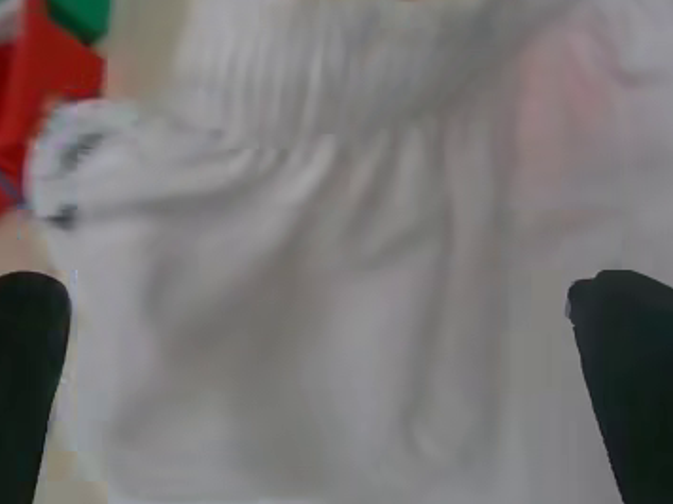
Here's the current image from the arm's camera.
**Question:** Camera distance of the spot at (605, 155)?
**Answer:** 29.5 cm

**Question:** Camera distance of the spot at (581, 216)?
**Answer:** 29.3 cm

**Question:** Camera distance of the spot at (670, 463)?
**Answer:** 8.1 cm

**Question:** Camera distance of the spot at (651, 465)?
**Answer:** 8.4 cm

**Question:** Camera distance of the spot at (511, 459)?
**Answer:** 27.7 cm

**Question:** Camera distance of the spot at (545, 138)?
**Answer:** 31.0 cm

